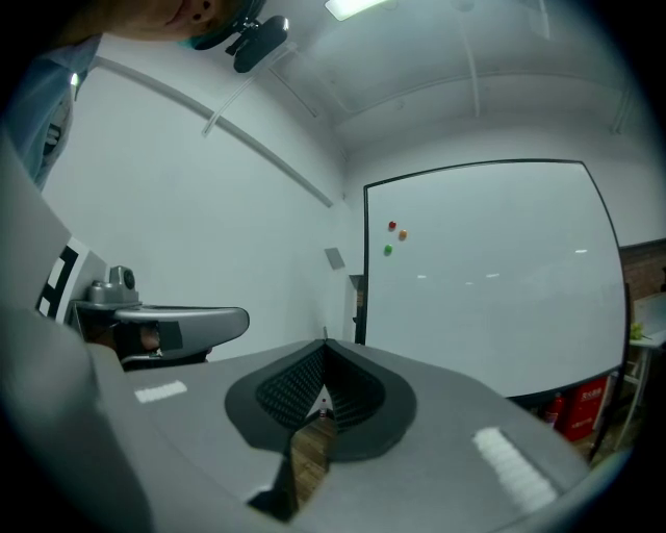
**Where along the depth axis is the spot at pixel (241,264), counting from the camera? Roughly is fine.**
81cm from the camera.

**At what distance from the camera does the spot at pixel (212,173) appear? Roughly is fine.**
About 68cm from the camera.

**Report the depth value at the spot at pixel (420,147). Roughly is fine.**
125cm, roughly.

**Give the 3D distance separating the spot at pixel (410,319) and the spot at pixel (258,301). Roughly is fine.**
I'd say 80cm.

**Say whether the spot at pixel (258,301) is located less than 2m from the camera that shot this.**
yes

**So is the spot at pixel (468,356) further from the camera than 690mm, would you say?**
no

